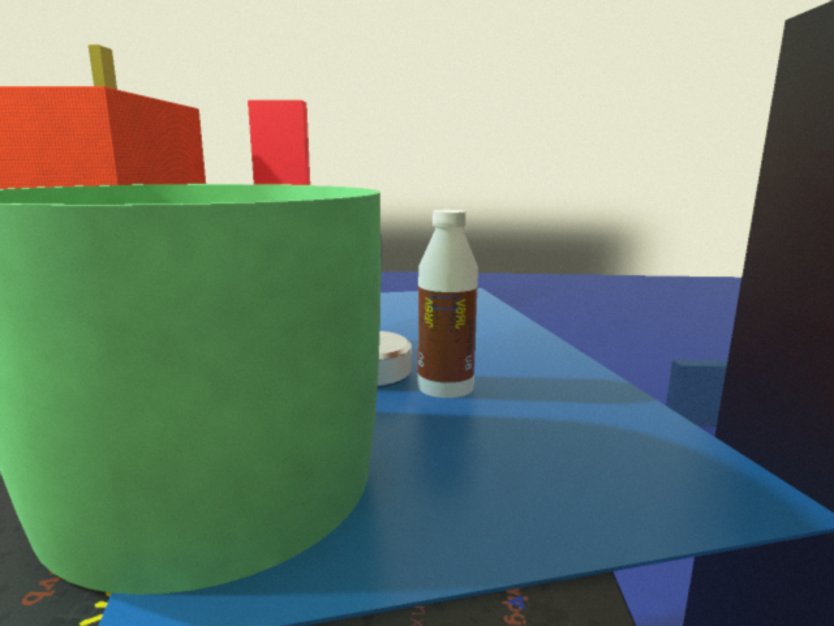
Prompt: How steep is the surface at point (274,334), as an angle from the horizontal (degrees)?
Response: approximately 89°

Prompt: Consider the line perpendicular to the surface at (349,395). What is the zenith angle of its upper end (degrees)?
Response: approximately 87°

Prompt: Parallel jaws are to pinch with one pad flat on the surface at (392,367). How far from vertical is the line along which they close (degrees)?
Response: approximately 90°

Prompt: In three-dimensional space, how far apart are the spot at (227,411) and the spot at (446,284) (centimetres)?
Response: approximately 26.4 centimetres

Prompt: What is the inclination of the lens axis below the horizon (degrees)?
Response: approximately 15°

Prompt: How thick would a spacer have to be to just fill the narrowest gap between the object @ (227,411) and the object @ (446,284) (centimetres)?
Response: approximately 9.1 centimetres

